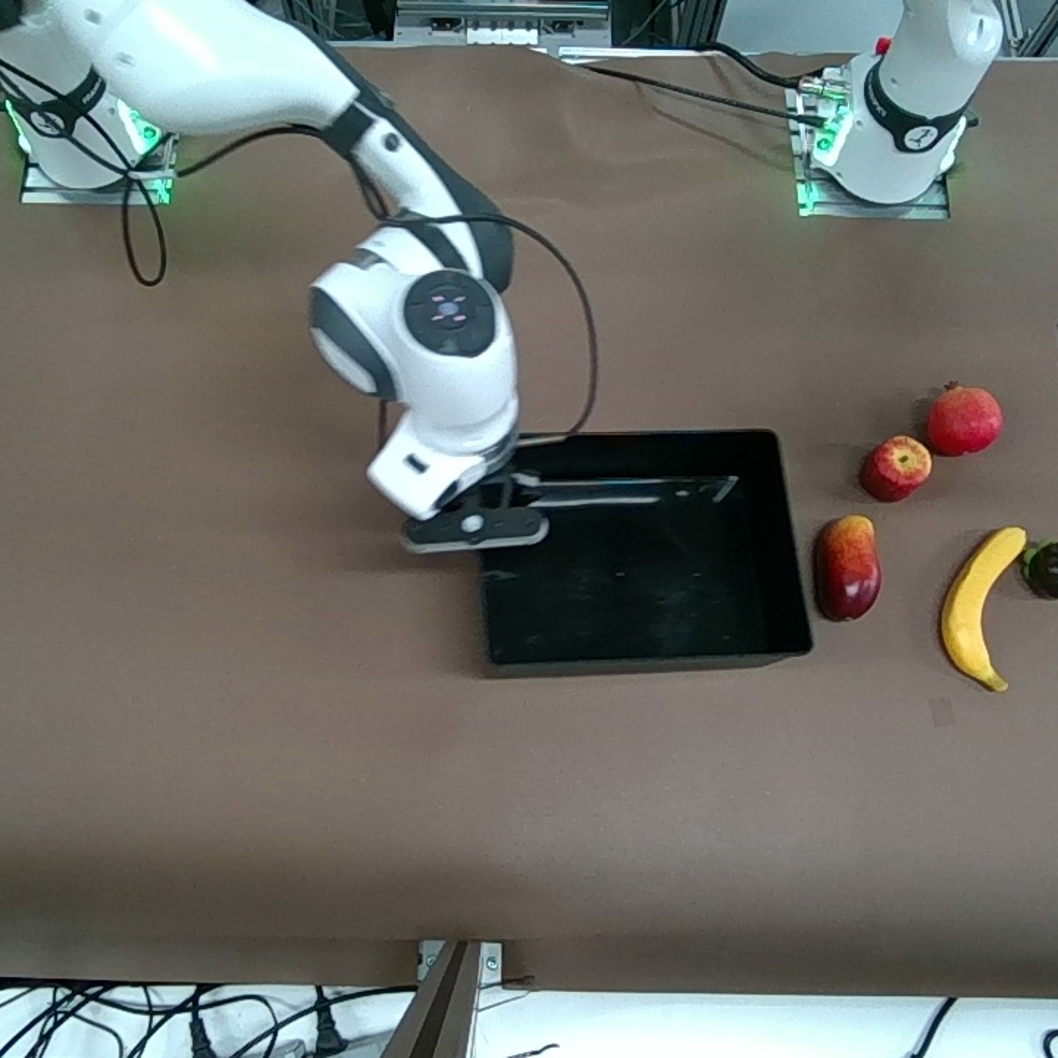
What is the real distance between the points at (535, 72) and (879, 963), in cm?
115.1
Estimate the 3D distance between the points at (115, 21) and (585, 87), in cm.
80.2
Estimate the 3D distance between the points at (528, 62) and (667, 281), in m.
0.37
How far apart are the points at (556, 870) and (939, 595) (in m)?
0.53
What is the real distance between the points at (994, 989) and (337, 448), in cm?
90.3
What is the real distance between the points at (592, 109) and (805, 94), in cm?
29.8
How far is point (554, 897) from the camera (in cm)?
98.5
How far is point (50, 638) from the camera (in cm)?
107.4
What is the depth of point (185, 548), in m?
1.10
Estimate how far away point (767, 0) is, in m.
2.24
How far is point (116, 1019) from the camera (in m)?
0.95
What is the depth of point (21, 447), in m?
1.15
